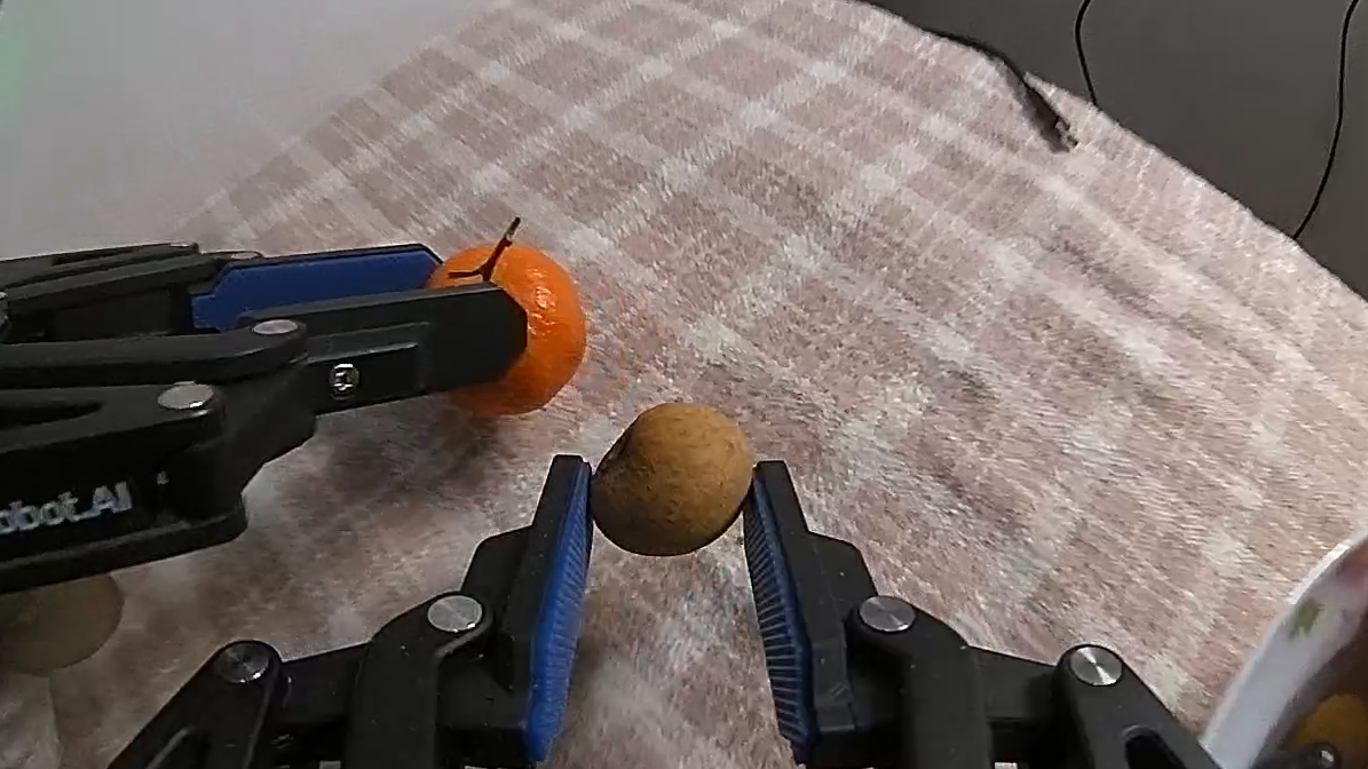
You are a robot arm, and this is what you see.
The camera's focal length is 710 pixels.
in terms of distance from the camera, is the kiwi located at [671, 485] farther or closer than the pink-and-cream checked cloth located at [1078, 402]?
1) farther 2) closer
2)
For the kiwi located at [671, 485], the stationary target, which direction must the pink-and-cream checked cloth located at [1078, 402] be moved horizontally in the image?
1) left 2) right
1)
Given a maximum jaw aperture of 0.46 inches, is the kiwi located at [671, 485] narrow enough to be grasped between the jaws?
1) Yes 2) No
2)
